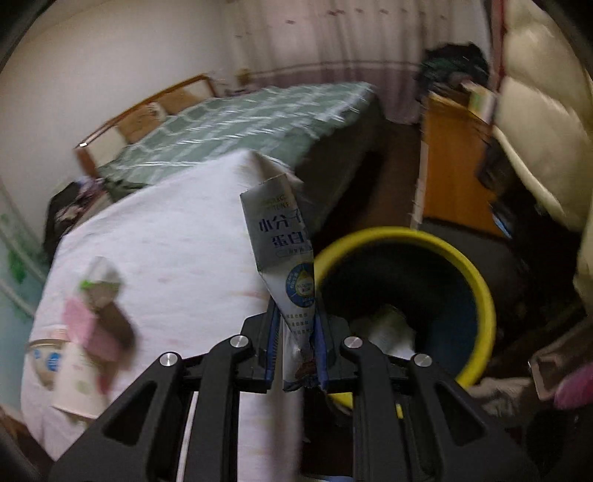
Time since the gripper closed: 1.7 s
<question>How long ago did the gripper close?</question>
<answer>1.7 s</answer>
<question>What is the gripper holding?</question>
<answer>a flattened white carton or packet</answer>
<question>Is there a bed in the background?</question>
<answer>Yes, there is</answer>
<question>distance from camera to point 328,224? A rough figure will do.</question>
<answer>around 139 centimetres</answer>
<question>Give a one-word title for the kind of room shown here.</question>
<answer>Bedroom</answer>
<question>distance from camera to the yellow-rimmed trash bin @ 477,282? A rough figure will do.</question>
<answer>around 22 centimetres</answer>
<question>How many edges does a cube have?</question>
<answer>12 edges</answer>
